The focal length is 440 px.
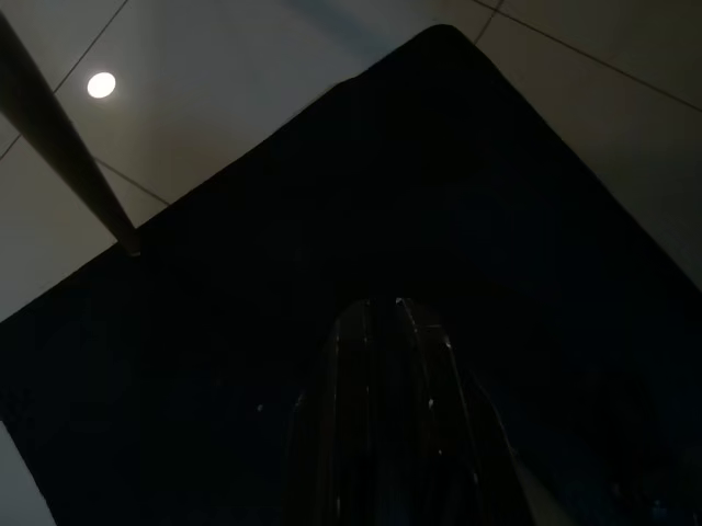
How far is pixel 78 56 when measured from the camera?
0.821 metres

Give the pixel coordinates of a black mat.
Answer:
(328, 220)

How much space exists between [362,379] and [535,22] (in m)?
0.943

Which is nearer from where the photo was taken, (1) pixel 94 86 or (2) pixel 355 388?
(2) pixel 355 388

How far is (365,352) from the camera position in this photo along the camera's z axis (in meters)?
0.081

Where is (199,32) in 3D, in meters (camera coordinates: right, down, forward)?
(-0.292, -0.433, 0.821)

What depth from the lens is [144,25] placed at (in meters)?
0.828

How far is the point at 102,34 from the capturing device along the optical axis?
0.826 meters

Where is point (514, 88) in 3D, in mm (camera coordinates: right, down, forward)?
(291, -314, 788)

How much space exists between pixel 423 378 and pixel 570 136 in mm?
836

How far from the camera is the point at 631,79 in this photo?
31.96 inches

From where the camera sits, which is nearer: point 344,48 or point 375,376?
point 375,376

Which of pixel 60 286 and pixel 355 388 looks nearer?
pixel 355 388

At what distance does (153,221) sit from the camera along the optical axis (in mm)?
722

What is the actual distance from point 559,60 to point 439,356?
90.8 centimetres

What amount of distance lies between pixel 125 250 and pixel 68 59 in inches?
16.43

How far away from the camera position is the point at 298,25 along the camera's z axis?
81.7cm

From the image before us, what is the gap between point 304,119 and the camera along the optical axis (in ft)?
2.502
